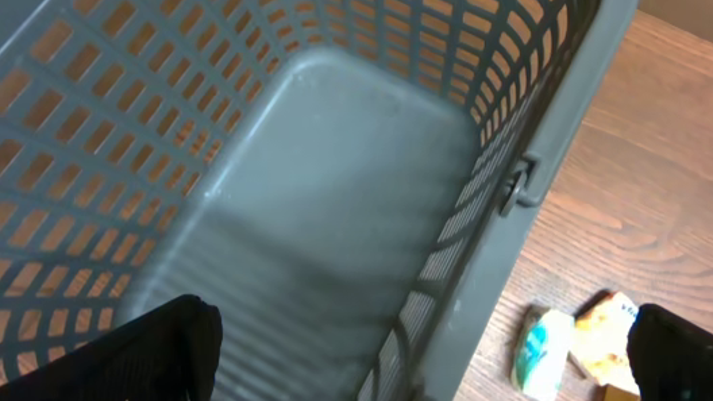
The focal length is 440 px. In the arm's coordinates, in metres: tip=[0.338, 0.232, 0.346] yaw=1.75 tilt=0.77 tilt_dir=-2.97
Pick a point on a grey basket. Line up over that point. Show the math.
Grey basket: pixel (324, 193)
Going straight down, the gripper lands at: (412, 312)
Offset right in the image ≈ -0.093 m
Offset up in the image ≈ 0.115 m
Image right, in the arm's axes = (cos(yaw), sin(yaw)) = (cos(1.75), sin(1.75)) = (-0.178, 0.984)
Image up, in the arm's axes = (-sin(yaw), cos(yaw)) = (-0.984, -0.178)
Move = offset right · image right + offset up · image up = -0.093 · (-0.178, 0.984) + 0.115 · (-0.984, -0.178) = (-0.097, -0.112) m
Goal = tip + move = (0.338, 0.232) + (-0.097, -0.112) = (0.241, 0.120) m
Distance to move = √((-0.097)² + (-0.112)²) = 0.148 m
Already lined up (within 0.02 m)? 0.148 ≥ 0.02, so no
